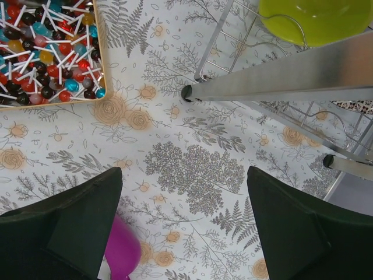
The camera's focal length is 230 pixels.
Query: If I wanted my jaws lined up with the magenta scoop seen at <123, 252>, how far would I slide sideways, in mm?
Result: 79 left
